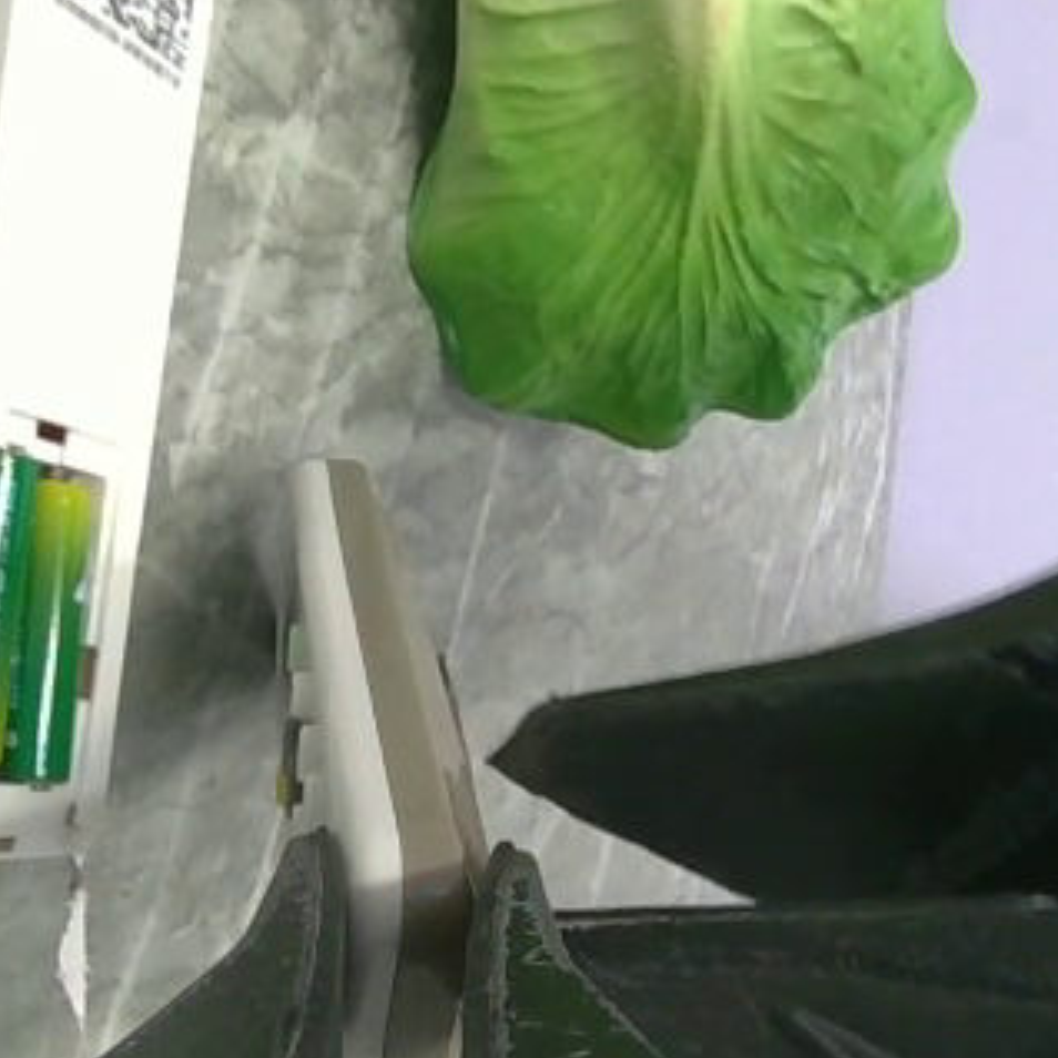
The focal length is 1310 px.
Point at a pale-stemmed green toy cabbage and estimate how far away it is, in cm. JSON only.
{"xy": [683, 177], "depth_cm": 25.5}
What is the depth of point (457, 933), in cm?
13.7
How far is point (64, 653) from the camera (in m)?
0.19
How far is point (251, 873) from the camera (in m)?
0.26
